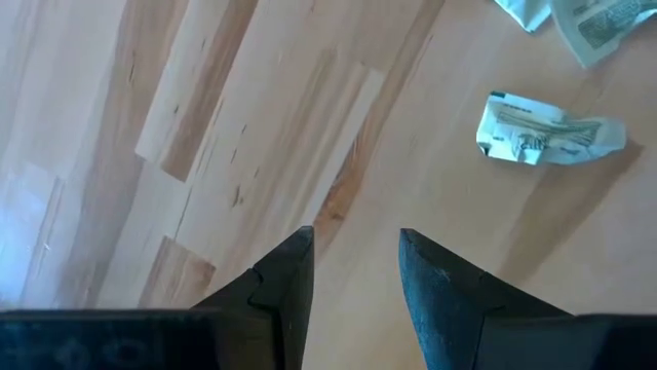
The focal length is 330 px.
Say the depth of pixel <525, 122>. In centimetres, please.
15.7
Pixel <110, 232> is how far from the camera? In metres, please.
0.235
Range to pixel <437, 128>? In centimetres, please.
17.5
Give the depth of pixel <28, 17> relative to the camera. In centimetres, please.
23.5
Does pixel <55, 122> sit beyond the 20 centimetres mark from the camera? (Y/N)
Y
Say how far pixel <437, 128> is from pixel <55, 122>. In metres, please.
0.263
